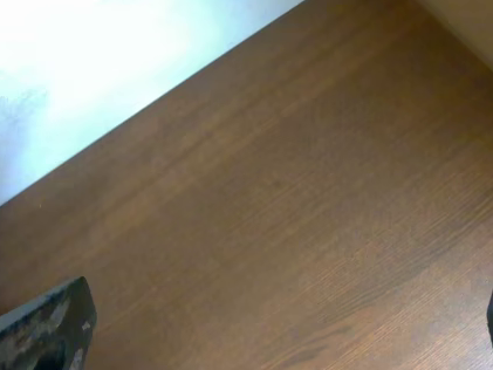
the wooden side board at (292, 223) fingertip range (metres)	0.408
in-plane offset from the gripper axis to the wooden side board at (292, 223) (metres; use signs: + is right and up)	(-0.006, -0.214)
